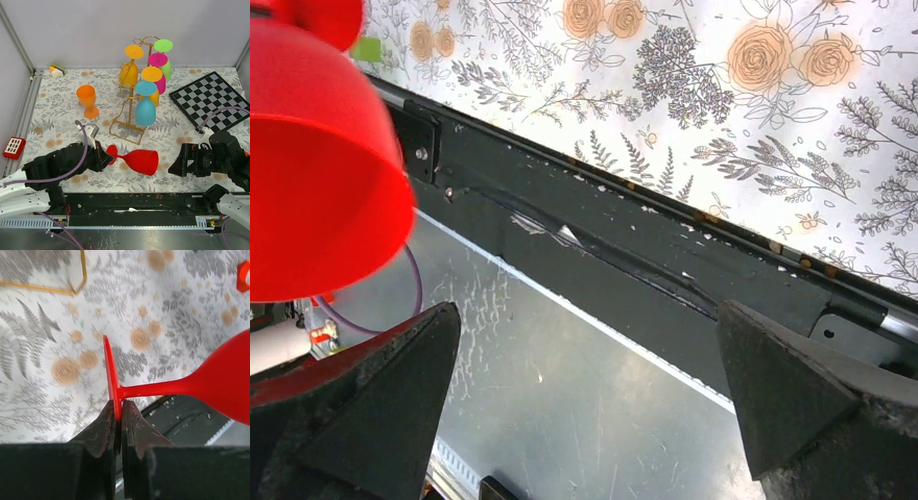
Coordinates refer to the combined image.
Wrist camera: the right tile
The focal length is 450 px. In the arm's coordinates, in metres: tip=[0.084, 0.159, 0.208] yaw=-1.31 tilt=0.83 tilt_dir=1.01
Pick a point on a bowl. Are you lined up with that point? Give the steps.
Bowl: pixel (258, 156)
Where the gripper would land if it went straight down: (771, 208)
Offset right in the picture ≈ -0.121 m
Offset up in the picture ≈ 0.049 m
Picture right, in the arm's axes = (cos(yaw), sin(yaw)) = (cos(-1.31), sin(-1.31)) = (0.258, -0.966)
Picture up, in the arm's axes = (-sin(yaw), cos(yaw)) = (0.966, 0.258)
Move = offset right × picture right + offset up × picture up = -0.121 × (0.258, -0.966) + 0.049 × (0.966, 0.258) = (0.016, 0.130) m
Target = tip + move = (0.084, 0.159) + (0.016, 0.130) = (0.100, 0.289) m
Length of the move = √(0.016² + 0.130²) = 0.131 m
Lined up (within 0.02 m)? 0.131 ≥ 0.02, so no
